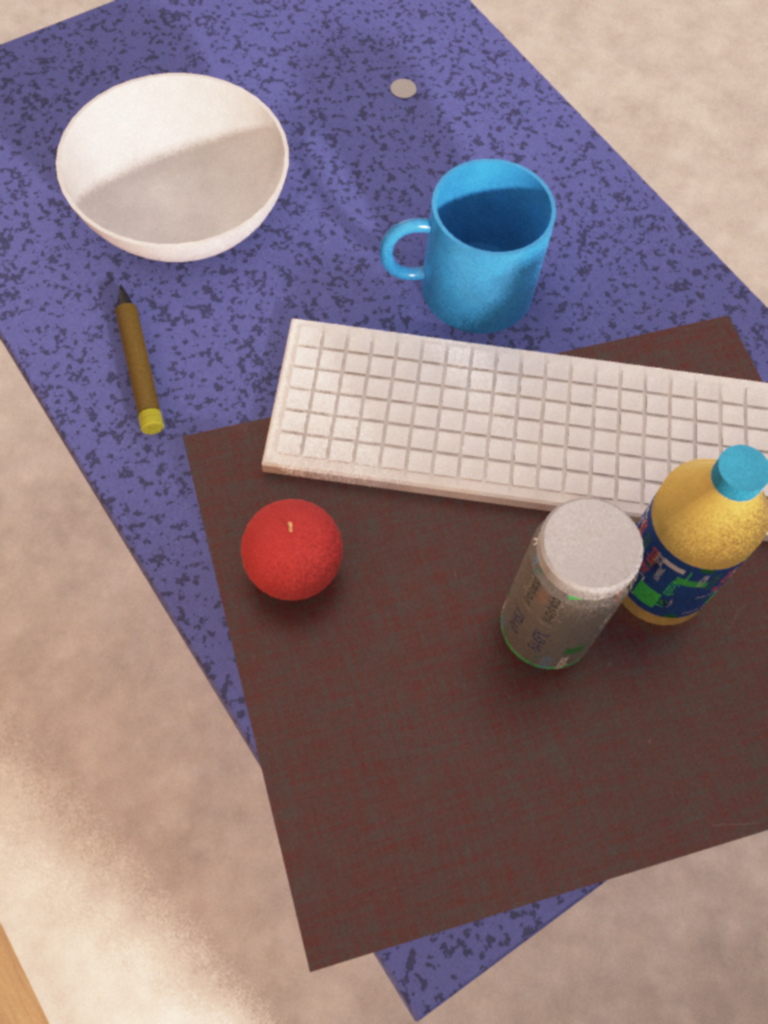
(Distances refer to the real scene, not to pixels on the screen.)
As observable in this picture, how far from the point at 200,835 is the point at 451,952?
26.48 inches

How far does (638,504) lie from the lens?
2.481 feet

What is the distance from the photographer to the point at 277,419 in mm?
772

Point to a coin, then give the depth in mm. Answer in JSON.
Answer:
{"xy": [403, 89], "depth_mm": 939}

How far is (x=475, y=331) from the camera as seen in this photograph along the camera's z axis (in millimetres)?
829

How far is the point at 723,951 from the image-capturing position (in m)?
1.217

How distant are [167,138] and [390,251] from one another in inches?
9.21

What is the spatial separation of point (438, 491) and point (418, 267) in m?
0.188

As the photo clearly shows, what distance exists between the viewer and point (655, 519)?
64.7 centimetres

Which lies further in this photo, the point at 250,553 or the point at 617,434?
the point at 617,434

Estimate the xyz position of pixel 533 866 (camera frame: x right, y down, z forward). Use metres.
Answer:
(0.093, 0.222, 0.658)

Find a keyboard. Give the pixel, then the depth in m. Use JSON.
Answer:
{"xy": [496, 419], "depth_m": 0.778}

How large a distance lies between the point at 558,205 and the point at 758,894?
33.39 inches

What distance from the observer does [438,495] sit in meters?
0.765

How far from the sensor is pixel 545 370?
80.2 centimetres

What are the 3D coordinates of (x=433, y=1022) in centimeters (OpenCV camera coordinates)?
(5.5, 56.7, 117.0)

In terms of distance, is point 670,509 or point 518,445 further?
point 518,445

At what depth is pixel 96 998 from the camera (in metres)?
1.165

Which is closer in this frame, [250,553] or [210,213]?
[250,553]
